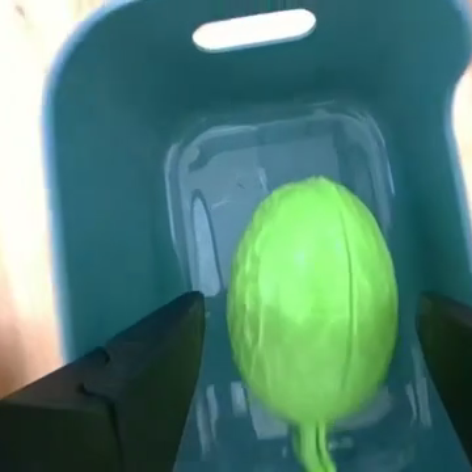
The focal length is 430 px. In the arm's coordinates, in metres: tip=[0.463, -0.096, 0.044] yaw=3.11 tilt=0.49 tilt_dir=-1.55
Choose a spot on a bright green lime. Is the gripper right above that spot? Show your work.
Bright green lime: pixel (312, 312)
Going straight down, the gripper lands at: (315, 314)
Offset right in the picture: about -0.001 m
Offset up in the picture: about 0.001 m
Picture right, in the arm's axes = (cos(yaw), sin(yaw)) = (cos(3.11), sin(3.11)) = (-1.000, 0.032)
Picture up, in the arm's axes = (-sin(yaw), cos(yaw)) = (-0.032, -1.000)
Move = offset right * picture right + offset up * picture up = -0.001 * (-1.000, 0.032) + 0.001 * (-0.032, -1.000) = (0.001, -0.001) m
New position = tip + move = (0.463, -0.096) + (0.001, -0.001) = (0.464, -0.097) m
Distance to move = sqrt(0.001^2 + (-0.001)^2) = 0.001 m
Lined up (within 0.02 m)? 0.001 < 0.02, so yes
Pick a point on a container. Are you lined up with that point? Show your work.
Container: pixel (189, 125)
Going straight down, the gripper lands at: (315, 314)
Offset right in the picture: about -0.042 m
Offset up in the picture: about 0.065 m
Picture right, in the arm's axes = (cos(yaw), sin(yaw)) = (cos(3.11), sin(3.11)) = (-1.000, 0.032)
Picture up, in the arm's axes = (-sin(yaw), cos(yaw)) = (-0.032, -1.000)
Move = offset right * picture right + offset up * picture up = -0.042 * (-1.000, 0.032) + 0.065 * (-0.032, -1.000) = (0.040, -0.066) m
New position = tip + move = (0.463, -0.096) + (0.040, -0.066) = (0.503, -0.162) m
Distance to move = sqrt(0.040^2 + (-0.066)^2) = 0.077 m
Lined up (within 0.02 m)? 0.077 >= 0.02, so no
